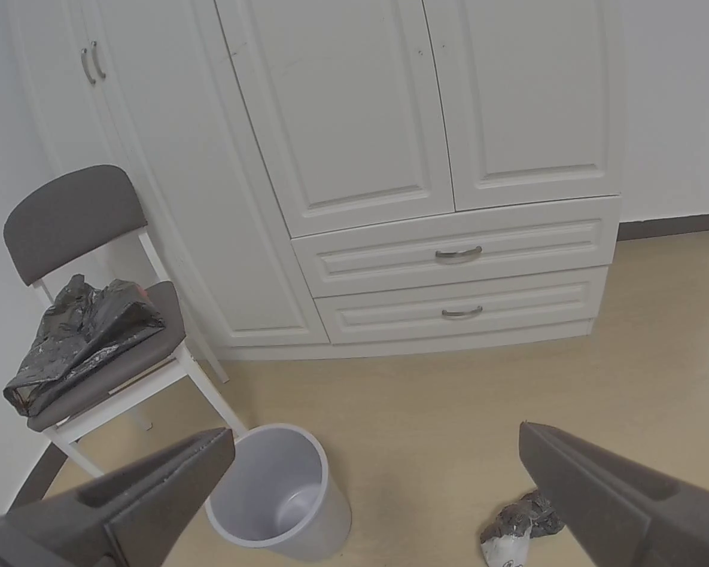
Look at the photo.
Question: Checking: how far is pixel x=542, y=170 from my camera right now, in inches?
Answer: 22.2 in or so.

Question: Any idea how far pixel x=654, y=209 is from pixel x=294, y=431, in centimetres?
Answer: Close to 162.9 cm.

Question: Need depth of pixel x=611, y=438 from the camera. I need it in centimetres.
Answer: Close to 52.9 cm.

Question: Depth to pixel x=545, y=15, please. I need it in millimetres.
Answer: It's roughly 394 mm from the lens.

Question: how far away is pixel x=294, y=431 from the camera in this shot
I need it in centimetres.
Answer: It's roughly 53.8 cm from the lens.

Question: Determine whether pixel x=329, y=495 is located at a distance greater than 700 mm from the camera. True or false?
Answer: False

